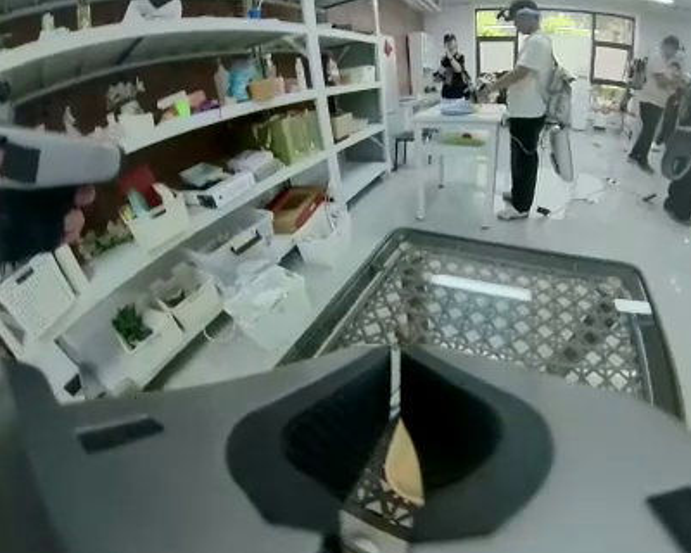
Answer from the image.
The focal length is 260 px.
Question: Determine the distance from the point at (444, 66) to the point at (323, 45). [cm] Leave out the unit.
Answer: 187.2

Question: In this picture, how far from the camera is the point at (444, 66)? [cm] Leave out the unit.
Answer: 256.3

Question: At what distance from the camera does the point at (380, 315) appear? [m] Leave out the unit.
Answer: 0.489

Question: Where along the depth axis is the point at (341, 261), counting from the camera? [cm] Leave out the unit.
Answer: 171.2

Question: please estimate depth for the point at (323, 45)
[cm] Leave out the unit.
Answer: 180.4

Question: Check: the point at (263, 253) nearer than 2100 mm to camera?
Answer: Yep

